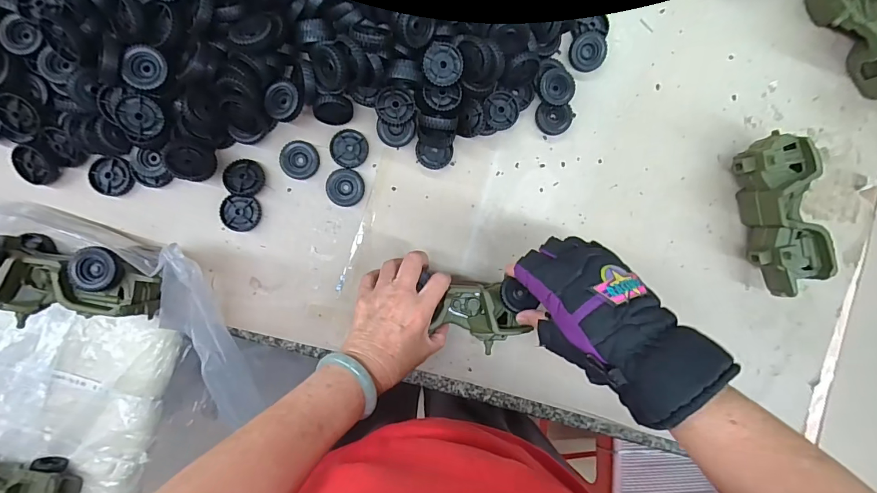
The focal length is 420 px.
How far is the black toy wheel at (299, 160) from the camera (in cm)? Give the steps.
Edge pixels: (278, 159), (319, 159)
True size ≈ 4.8 cm
Size in pixels = 319 − 278 = 41 px
Distance = focal length × true size ÷ size in pixels = 420 × 4.8 ÷ 41 = 49.2 cm
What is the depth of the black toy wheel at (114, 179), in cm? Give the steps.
Edge pixels: (87, 178), (134, 178)
True size ≈ 5.3 cm
Size in pixels = 134 − 87 = 47 px
Distance = focal length × true size ÷ size in pixels = 420 × 5.3 ÷ 47 = 47.4 cm
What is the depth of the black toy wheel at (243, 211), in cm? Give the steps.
Edge pixels: (219, 213), (262, 213)
True size ≈ 5.0 cm
Size in pixels = 262 − 219 = 43 px
Distance = focal length × true size ÷ size in pixels = 420 × 5.0 ÷ 43 = 48.8 cm
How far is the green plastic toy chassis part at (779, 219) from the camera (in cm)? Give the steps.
Edge pixels: (772, 132), (796, 295)
True size ≈ 19.9 cm
Size in pixels = √((796 − 772)² + (295 − 132)²) = 165 px
Distance = focal length × true size ÷ size in pixels = 420 × 19.9 ÷ 165 = 50.7 cm
